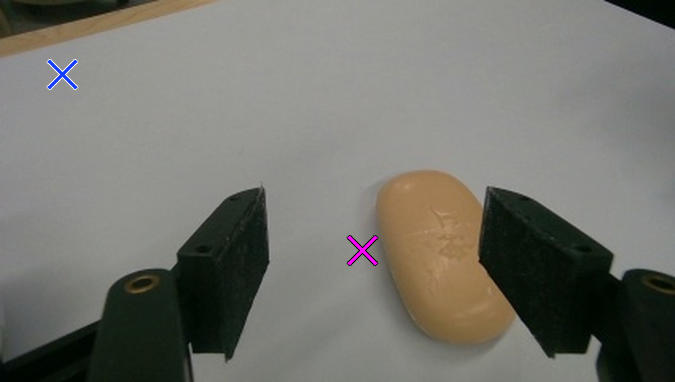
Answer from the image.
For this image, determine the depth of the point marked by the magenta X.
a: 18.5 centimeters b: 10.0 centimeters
a: 18.5 centimeters
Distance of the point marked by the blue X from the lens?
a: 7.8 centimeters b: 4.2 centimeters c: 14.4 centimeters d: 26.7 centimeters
d: 26.7 centimeters
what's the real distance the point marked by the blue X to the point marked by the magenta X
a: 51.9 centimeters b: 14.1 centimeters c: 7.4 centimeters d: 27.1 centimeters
d: 27.1 centimeters
